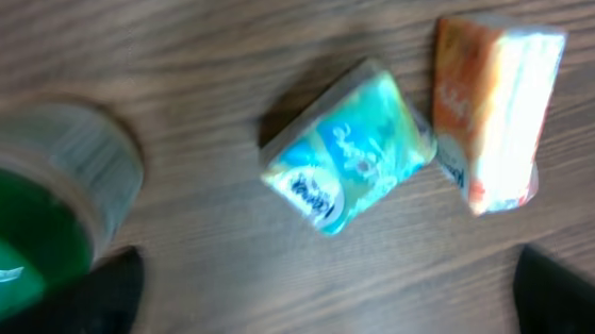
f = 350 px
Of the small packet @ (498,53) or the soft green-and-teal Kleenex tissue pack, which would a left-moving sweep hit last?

the soft green-and-teal Kleenex tissue pack

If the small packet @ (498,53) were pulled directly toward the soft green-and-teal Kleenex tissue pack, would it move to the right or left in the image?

left

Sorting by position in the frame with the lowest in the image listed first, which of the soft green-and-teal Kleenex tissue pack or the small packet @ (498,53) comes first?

the soft green-and-teal Kleenex tissue pack

